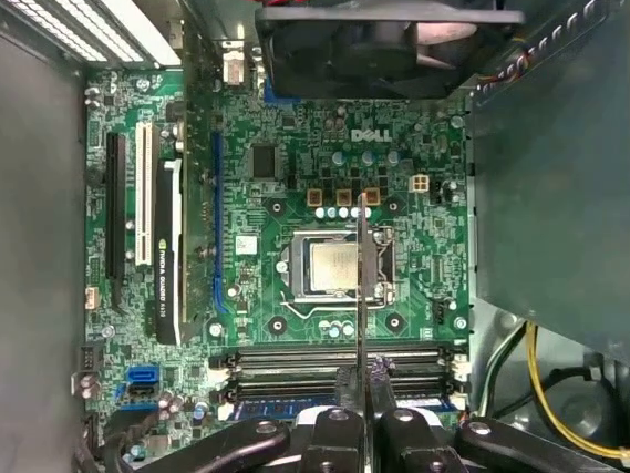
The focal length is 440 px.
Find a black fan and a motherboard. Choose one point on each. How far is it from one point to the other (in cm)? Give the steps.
Black fan: pixel (401, 40), depth ≈ 17.6 cm
Motherboard: pixel (229, 191), depth ≈ 28.2 cm
Difference across the image ≈ 10.9 cm
Depth difference = 28.2 - 17.6 = 10.6 cm
Straight-line distance = √(difference across the image² + depth difference²) = √(10.9² + 10.6²) = 15.2 cm
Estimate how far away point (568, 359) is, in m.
0.304
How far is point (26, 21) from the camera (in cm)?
21.3
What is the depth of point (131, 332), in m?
0.274
